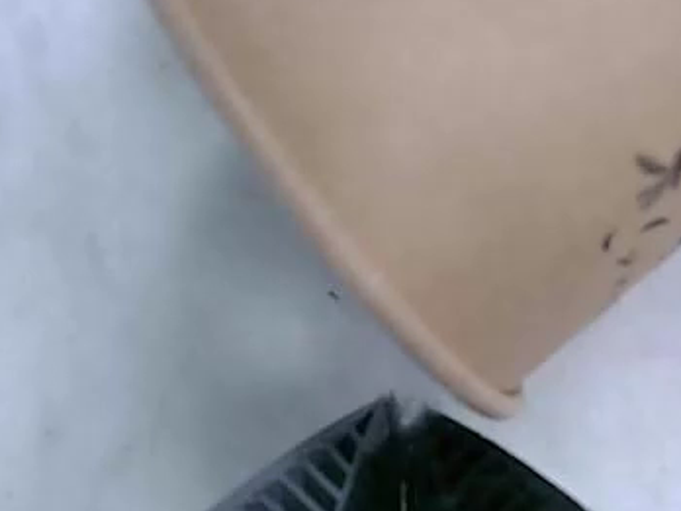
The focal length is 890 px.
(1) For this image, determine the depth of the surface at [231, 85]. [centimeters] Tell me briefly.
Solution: Roughly 7.7 centimetres.
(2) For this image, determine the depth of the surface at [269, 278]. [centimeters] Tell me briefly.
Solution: Roughly 14.0 centimetres.
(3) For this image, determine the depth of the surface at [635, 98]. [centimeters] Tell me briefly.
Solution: Roughly 7.7 centimetres.
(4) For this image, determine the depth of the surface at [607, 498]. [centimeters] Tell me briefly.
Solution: Roughly 12.2 centimetres.
